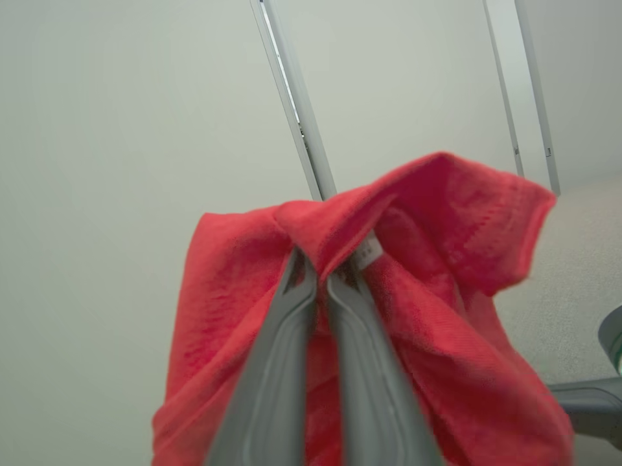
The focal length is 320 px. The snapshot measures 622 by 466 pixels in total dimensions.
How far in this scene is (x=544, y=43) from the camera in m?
0.944

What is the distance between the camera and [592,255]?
1.782 ft

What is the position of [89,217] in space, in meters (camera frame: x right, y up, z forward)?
(-0.354, 0.026, 0.515)

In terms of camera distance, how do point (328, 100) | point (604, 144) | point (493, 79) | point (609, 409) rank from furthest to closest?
point (493, 79)
point (604, 144)
point (328, 100)
point (609, 409)

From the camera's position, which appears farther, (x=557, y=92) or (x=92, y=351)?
(x=557, y=92)

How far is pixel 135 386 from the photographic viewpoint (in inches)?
21.74

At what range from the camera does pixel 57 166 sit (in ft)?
1.612

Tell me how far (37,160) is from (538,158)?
1433 millimetres

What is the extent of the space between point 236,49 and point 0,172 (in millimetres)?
455

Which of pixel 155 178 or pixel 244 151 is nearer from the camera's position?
pixel 155 178

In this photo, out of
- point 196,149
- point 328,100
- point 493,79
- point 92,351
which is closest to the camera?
point 92,351

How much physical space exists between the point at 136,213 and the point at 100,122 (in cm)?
15.8

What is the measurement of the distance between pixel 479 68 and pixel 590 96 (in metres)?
0.380

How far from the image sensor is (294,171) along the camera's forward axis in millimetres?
727

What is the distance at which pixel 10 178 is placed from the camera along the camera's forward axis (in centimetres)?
46.0

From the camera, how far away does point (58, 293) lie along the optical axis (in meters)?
0.494

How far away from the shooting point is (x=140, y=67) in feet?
1.803

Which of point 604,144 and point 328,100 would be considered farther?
point 604,144

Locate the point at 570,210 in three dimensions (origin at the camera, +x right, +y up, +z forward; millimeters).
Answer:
(681, 60, 770)

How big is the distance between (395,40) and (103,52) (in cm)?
76.0

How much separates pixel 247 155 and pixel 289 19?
1.124ft

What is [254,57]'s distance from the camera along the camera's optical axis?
668 mm

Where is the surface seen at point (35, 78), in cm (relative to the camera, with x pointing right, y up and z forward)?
(-41.5, 23.3, 47.2)
